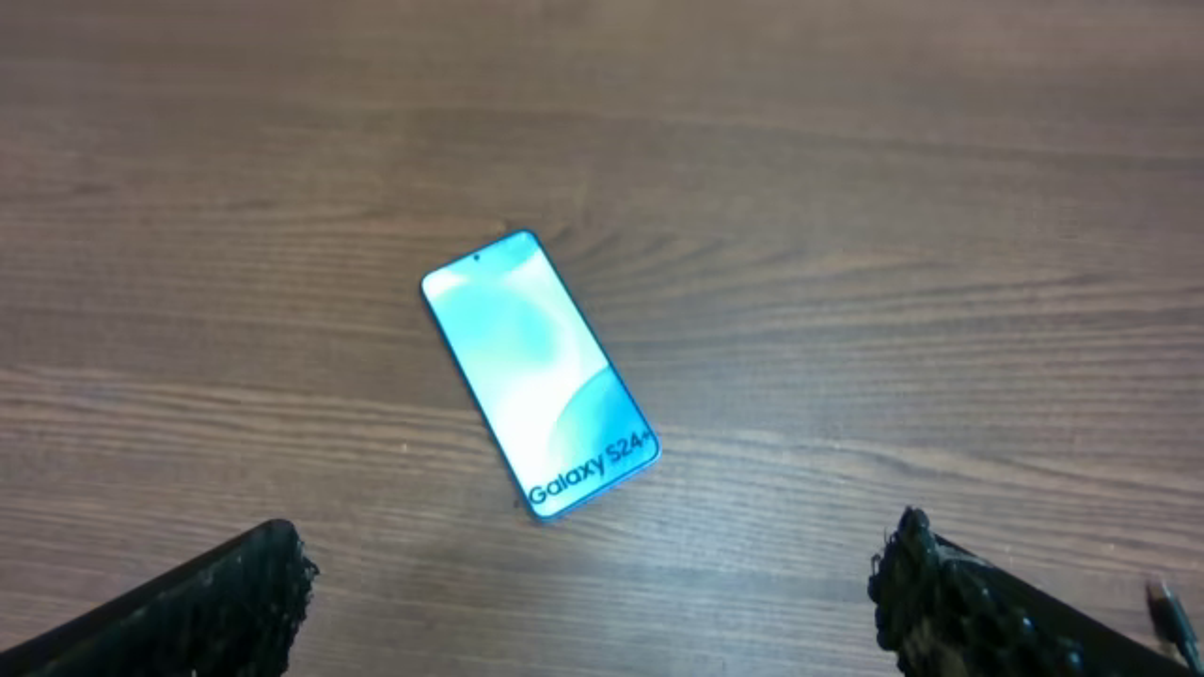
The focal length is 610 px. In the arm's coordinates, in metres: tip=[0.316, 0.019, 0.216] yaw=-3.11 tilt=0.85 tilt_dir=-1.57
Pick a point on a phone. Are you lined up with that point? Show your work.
Phone: pixel (574, 435)
Spot straight below the gripper: (586, 582)
Offset right in the image ≈ -0.007 m
Offset up in the image ≈ 0.072 m
Image right, in the arm's axes = (cos(yaw), sin(yaw)) = (cos(-3.11), sin(-3.11)) = (-1.000, -0.032)
Image up, in the arm's axes = (-sin(yaw), cos(yaw)) = (0.032, -1.000)
Move = offset right · image right + offset up · image up = -0.007 · (-1.000, -0.032) + 0.072 · (0.032, -1.000) = (0.009, -0.072) m
Target = tip + move = (0.316, 0.019) + (0.009, -0.072) = (0.325, -0.053) m
Distance to move = √(0.009² + (-0.072)²) = 0.073 m
Lined up (within 0.02 m)? 0.073 ≥ 0.02, so no
